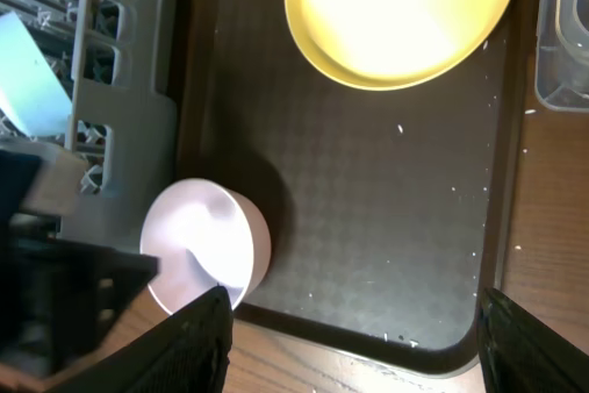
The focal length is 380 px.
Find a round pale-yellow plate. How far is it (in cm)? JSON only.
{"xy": [388, 28], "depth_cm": 30.7}
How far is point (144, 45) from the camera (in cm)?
34.7
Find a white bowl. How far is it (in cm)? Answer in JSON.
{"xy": [205, 231], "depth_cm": 35.9}
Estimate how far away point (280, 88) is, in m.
0.344
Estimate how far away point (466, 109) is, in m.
0.286
